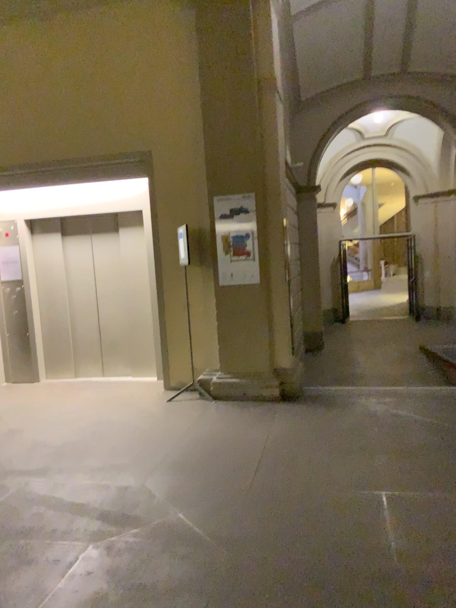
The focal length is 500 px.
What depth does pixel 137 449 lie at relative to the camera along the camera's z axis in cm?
385

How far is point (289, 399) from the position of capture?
4898 mm

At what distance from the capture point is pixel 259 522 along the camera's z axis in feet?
8.81

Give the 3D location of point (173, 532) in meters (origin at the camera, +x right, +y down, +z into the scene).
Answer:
(-0.28, 1.24, 2.65)

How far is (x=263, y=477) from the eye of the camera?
10.6 ft

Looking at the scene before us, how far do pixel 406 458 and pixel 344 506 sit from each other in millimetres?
792

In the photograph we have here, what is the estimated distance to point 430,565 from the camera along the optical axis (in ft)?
7.40

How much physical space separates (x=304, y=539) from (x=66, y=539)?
4.07ft

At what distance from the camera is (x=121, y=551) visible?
8.24 ft

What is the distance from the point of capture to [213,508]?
287 centimetres

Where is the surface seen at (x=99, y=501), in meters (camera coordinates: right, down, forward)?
(-0.77, 1.23, 3.05)

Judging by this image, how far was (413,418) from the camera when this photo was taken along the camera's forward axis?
13.5 ft

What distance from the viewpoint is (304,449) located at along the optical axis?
365 cm

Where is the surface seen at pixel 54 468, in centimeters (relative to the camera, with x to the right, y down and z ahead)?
(-122, 121, 358)
